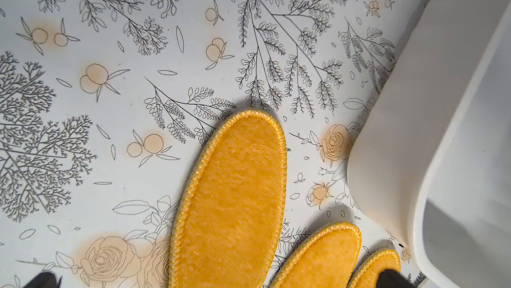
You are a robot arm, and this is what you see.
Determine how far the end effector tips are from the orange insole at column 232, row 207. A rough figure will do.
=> Around 11cm, I'd say.
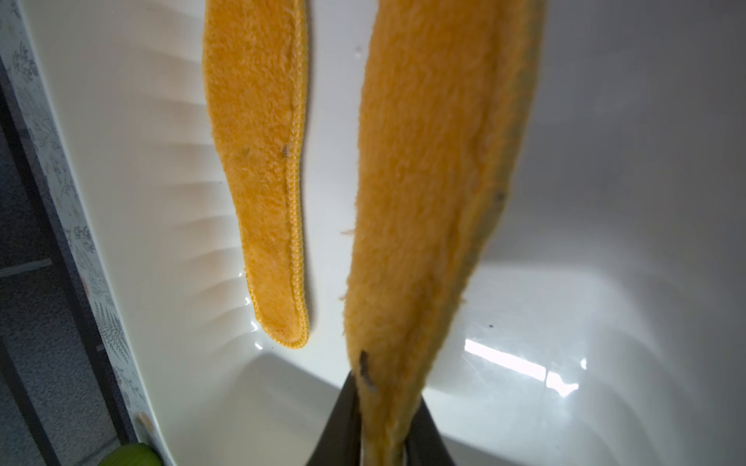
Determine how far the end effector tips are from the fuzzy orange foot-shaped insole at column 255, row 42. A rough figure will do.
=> Around 16cm, I'd say.
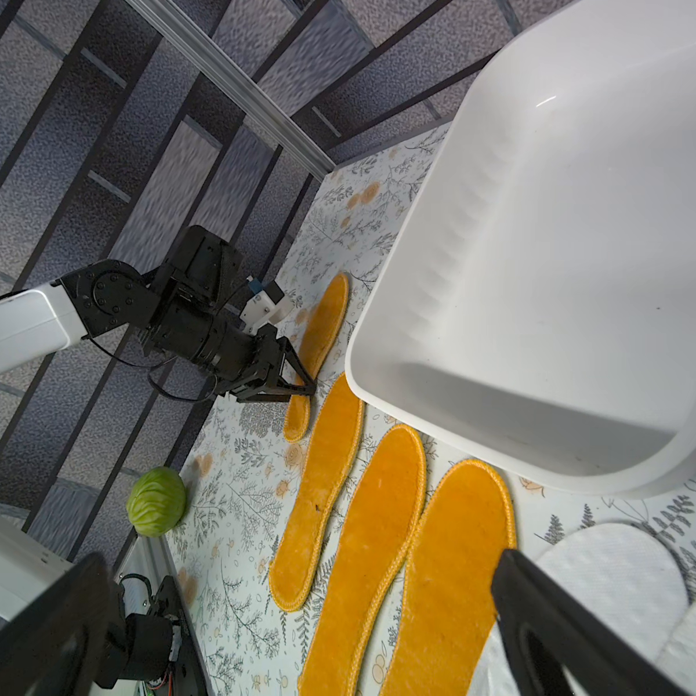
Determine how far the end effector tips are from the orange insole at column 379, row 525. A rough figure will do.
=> Around 26cm, I'd say.
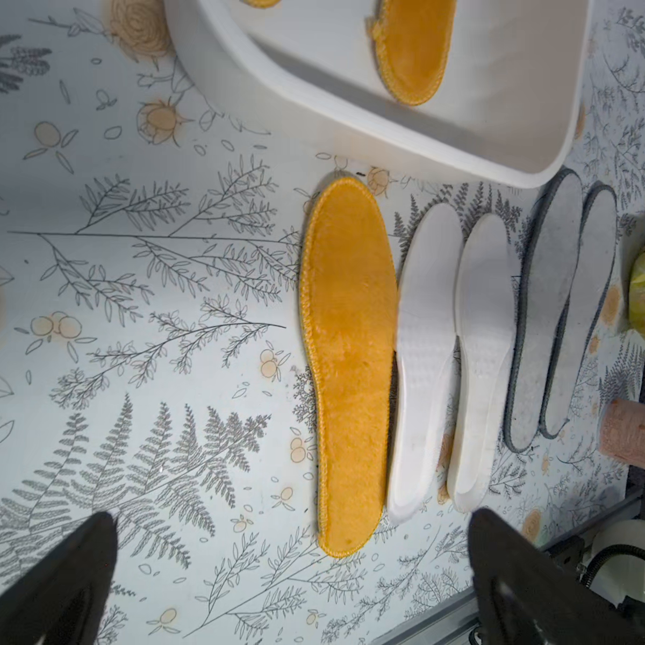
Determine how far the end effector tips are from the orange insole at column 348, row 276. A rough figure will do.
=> Around 16cm, I'd say.
